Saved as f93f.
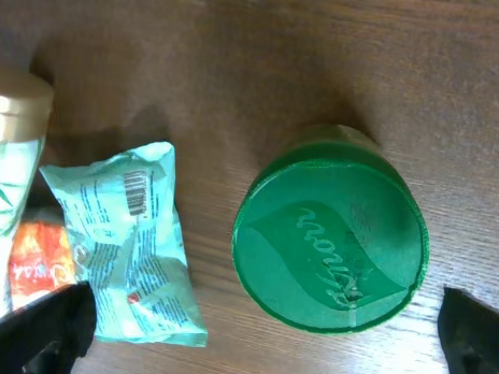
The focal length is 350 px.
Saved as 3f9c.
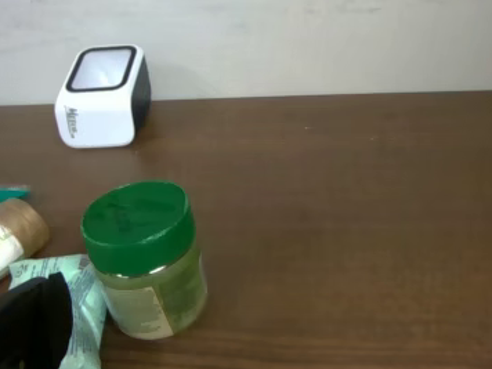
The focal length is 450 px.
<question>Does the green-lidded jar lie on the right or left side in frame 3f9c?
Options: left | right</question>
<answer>left</answer>
